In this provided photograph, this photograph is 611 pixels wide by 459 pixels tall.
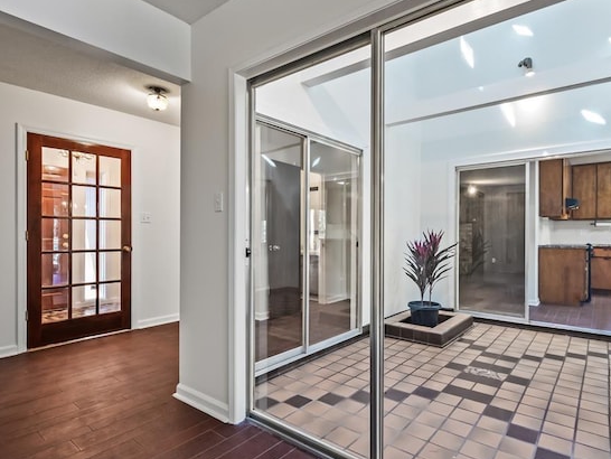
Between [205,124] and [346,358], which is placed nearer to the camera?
[205,124]

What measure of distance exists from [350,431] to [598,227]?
6.92ft

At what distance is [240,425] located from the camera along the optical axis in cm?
219

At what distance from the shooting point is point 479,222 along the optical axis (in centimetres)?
409

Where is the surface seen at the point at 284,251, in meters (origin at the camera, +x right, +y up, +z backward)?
(-0.17, -0.19, -3.09)

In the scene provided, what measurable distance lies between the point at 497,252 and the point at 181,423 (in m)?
3.62

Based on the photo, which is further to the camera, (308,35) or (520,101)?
(520,101)

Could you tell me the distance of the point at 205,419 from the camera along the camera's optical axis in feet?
7.45

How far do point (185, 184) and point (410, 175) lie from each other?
2089 millimetres

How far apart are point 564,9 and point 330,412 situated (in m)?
3.01

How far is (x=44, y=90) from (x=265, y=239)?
8.96ft

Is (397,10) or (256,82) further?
(256,82)

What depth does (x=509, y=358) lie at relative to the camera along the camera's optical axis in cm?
300

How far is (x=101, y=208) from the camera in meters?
4.12

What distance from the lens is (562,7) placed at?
2.29 meters

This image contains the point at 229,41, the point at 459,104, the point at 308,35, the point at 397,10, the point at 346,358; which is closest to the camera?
the point at 397,10

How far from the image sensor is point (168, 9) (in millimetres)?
2343

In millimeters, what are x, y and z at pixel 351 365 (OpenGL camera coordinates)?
(355, -1029, -2732)

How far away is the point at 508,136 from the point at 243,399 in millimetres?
3565

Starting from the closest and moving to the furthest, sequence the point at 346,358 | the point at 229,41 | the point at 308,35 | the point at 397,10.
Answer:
the point at 397,10 < the point at 308,35 < the point at 229,41 < the point at 346,358

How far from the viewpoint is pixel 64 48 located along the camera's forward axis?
2.75 meters

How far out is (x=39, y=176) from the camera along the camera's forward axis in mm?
3670

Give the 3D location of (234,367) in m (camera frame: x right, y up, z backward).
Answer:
(-0.43, -0.83, -2.21)
